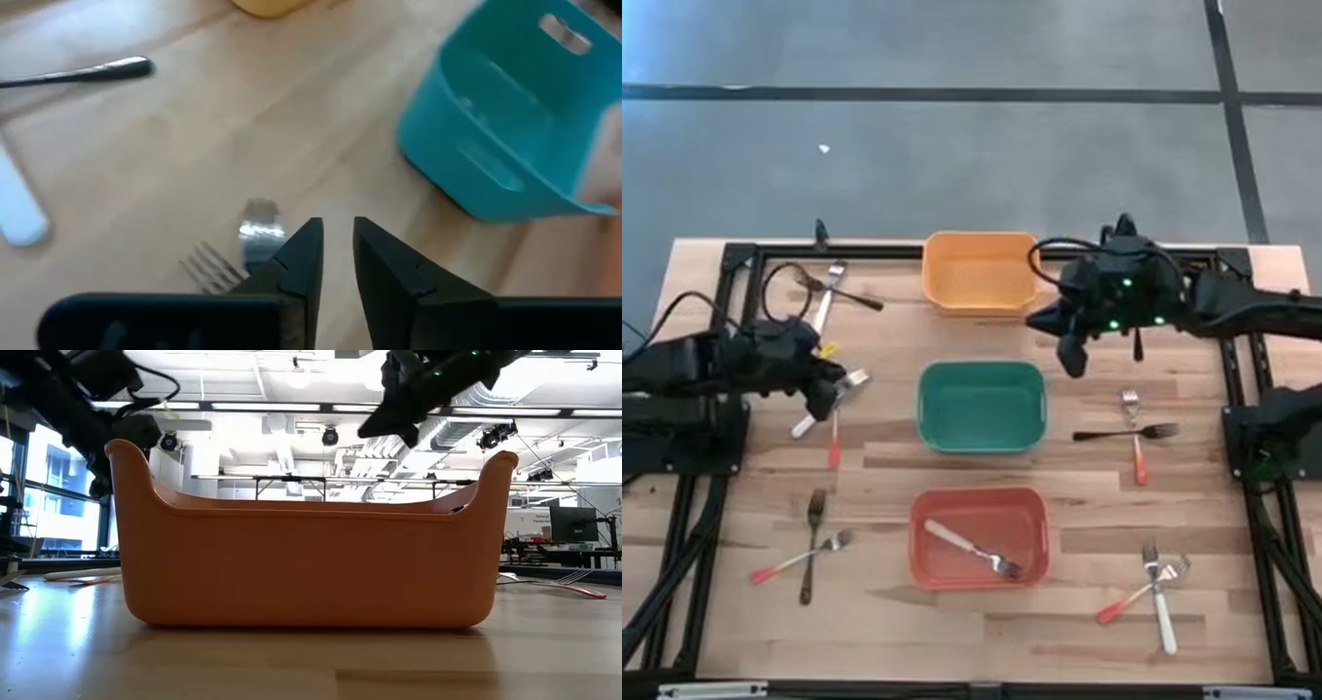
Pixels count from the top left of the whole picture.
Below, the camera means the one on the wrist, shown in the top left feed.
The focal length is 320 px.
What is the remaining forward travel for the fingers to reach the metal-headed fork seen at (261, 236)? Around 72 mm forward.
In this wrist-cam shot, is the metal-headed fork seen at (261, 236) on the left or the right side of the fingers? Hmm, left.
